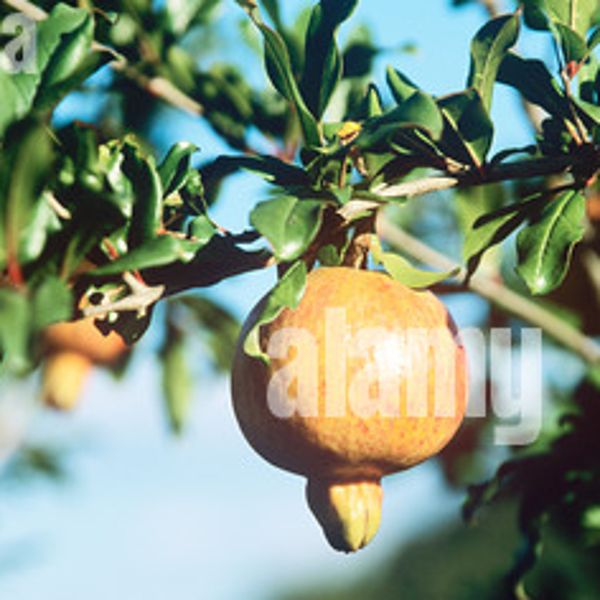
Quick one: is the ripe pomegranate at pixel (x=352, y=392) under 0.2 m wide? -> yes
